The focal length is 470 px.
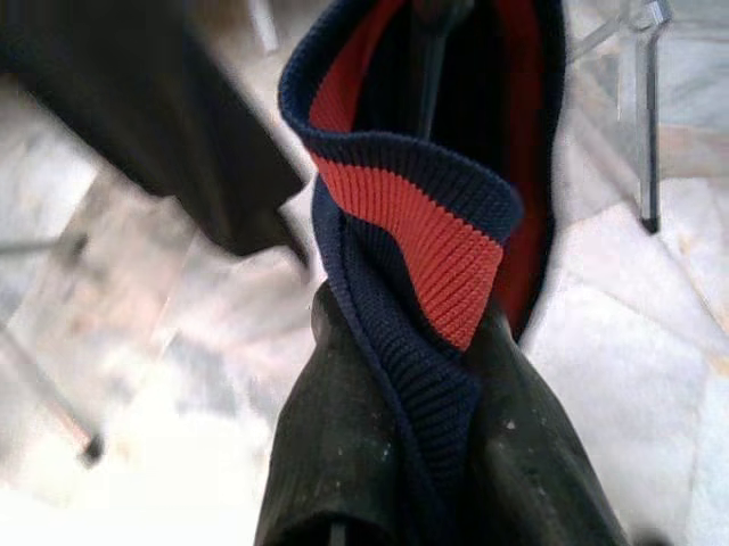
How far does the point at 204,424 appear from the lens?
77.5 cm

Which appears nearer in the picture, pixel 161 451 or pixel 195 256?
pixel 161 451

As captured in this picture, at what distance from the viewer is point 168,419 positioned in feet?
2.58

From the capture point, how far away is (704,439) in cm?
69.7

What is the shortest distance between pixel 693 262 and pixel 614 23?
43.6 centimetres

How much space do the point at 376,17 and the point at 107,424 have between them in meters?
0.91

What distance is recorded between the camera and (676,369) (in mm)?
746

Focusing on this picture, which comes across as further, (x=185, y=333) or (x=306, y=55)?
(x=185, y=333)

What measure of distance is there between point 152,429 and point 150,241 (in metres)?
0.39

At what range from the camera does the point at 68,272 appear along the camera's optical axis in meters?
0.94

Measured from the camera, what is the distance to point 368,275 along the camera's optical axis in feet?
0.21

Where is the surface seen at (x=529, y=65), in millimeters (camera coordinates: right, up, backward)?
(27, 36, -80)

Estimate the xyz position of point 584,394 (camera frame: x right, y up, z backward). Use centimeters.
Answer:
(34.2, -19.7, -74.0)

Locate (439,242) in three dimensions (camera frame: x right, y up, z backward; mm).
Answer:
(8, 4, -58)

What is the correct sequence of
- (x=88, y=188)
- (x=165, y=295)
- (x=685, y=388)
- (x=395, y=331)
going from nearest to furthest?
(x=395, y=331) < (x=685, y=388) < (x=165, y=295) < (x=88, y=188)

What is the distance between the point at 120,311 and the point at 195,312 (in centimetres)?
15.5

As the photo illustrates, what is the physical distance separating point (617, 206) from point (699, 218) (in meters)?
0.14

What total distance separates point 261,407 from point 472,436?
2.548 ft

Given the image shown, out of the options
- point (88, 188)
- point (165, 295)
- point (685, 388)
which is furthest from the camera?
point (88, 188)

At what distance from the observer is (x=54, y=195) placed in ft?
3.46

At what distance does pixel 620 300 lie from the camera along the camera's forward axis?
2.640 ft

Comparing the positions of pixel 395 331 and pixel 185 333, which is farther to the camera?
pixel 185 333

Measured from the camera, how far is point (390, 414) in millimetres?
56
